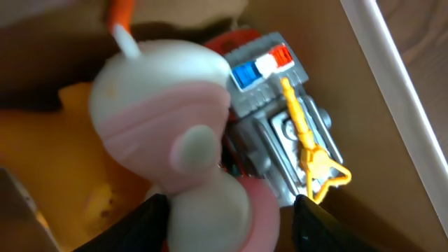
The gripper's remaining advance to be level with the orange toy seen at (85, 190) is 0.6 cm.
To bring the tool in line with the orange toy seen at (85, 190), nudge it left.
